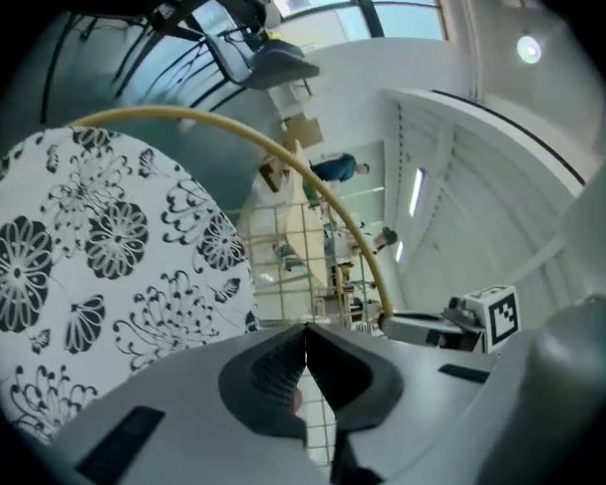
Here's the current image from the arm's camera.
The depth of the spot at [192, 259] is 0.15 metres.
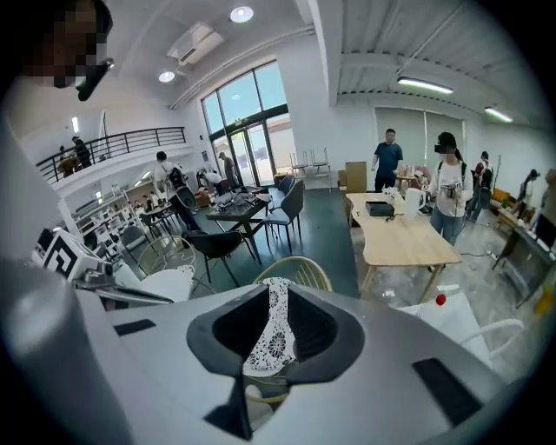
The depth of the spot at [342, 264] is 1.24 metres.
